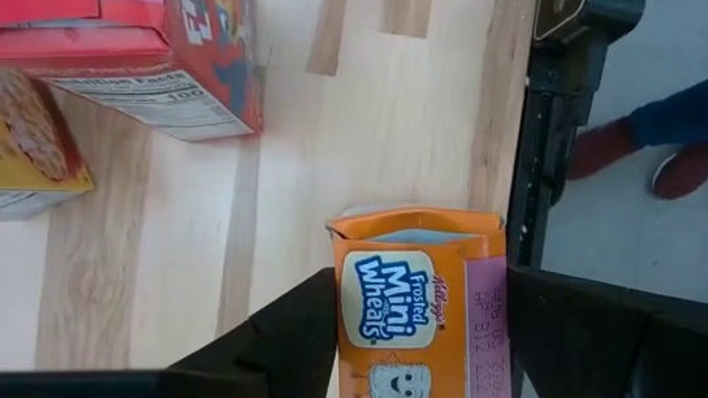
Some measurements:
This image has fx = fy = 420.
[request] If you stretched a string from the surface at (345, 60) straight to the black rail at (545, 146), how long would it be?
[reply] 114 millimetres
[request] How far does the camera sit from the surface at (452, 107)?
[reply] 224 millimetres
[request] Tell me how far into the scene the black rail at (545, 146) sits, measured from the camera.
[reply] 215 millimetres
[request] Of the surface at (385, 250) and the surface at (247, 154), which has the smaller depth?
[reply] the surface at (385, 250)
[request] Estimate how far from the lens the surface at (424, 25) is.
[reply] 225 millimetres
